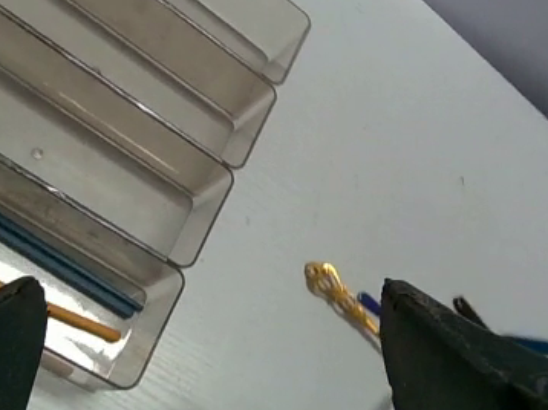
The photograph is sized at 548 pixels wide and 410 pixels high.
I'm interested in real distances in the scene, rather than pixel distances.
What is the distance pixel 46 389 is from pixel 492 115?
21.02 inches

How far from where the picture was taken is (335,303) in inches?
19.08

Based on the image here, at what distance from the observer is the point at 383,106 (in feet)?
1.91

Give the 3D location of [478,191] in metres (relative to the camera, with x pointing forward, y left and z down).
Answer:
(0.622, -0.205, -0.013)

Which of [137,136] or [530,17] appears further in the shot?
[530,17]

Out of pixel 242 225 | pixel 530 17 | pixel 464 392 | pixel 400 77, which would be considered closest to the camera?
pixel 464 392

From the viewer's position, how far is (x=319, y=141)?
52.7 cm

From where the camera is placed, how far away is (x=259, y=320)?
0.44 m

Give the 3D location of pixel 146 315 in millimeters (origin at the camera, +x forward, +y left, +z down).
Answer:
(397, 86, 75)

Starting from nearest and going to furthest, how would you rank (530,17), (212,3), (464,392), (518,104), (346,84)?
(464,392)
(212,3)
(346,84)
(530,17)
(518,104)

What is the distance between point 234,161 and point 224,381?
155mm

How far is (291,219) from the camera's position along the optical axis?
0.49 m

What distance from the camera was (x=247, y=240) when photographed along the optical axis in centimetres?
45.8

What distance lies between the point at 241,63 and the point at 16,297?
0.39 metres

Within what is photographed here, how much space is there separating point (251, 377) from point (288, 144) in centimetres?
19.4

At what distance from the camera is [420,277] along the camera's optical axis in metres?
0.54

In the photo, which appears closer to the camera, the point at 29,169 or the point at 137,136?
the point at 29,169

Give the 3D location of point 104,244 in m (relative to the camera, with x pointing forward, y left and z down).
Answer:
(0.393, 0.113, 0.026)

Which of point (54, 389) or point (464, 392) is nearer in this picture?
point (464, 392)

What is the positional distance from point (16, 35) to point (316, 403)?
0.34 metres

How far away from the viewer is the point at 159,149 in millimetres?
439

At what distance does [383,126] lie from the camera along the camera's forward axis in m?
0.57

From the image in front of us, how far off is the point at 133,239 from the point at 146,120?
99mm
